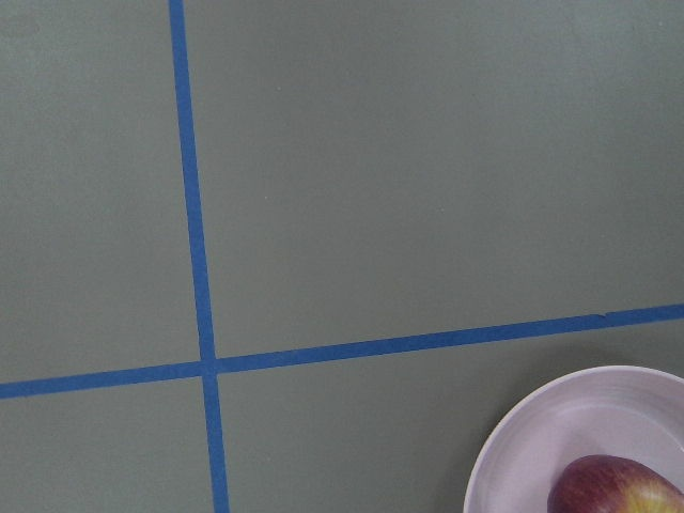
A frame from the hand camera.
(1) Give me the depth of pixel (634, 251). Give it in centimetres.
Solution: 34.2
(2) depth of pixel (603, 82)
Give it in centimetres.
Solution: 35.0
(3) I need to know if pixel (243, 66) is closer than 25 centimeters to the camera.
Solution: No.
(4) Depth reading at pixel (528, 425) (centimetres)?
Solution: 32.1
(5) depth from camera for pixel (453, 289)
Give it in centimetres.
Solution: 33.9
